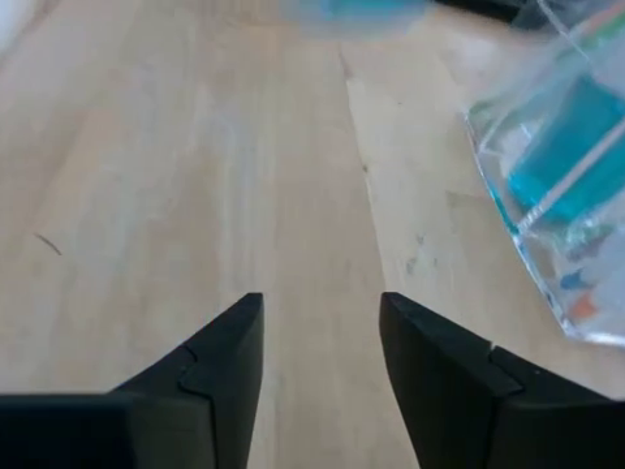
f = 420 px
**Depth to point (412, 61), please.**
34 centimetres.

**Depth to point (287, 188), please.**
20 centimetres.

**Depth to point (143, 87), please.**
22 centimetres.

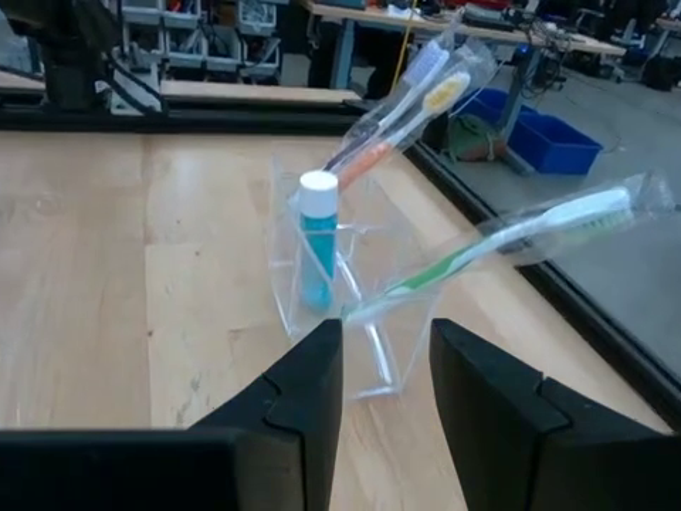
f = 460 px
**Depth to point (626, 271), please.**
208 centimetres.

**Depth to point (650, 239), please.**
239 centimetres.

**Depth to point (399, 361), please.**
29 centimetres.

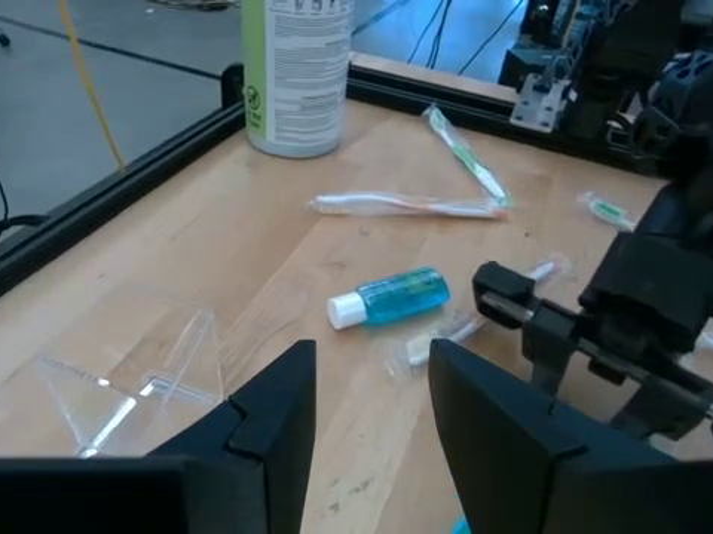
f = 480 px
**Depth to point (18, 220), please.**
124 centimetres.

**Depth to point (230, 430), please.**
6 centimetres.

**Depth to point (706, 282), please.**
24 centimetres.

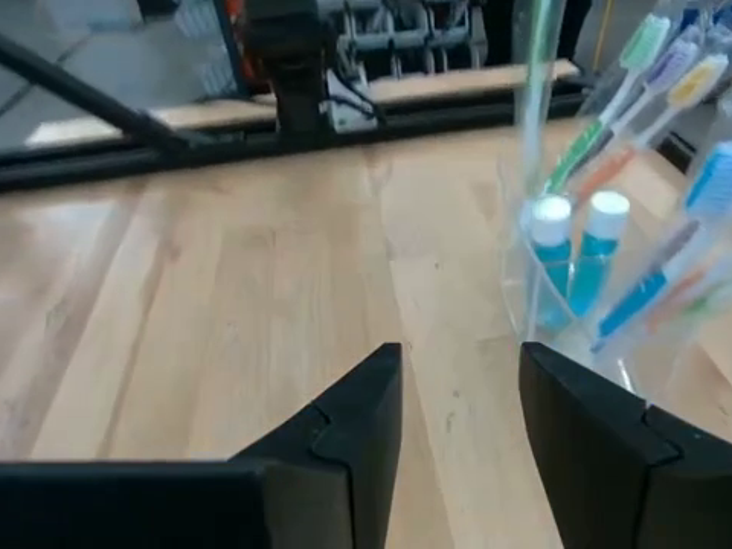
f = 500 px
**Depth to point (546, 377), please.**
9 centimetres.

**Depth to point (118, 510), please.**
4 centimetres.

**Depth to point (659, 368), please.**
29 centimetres.

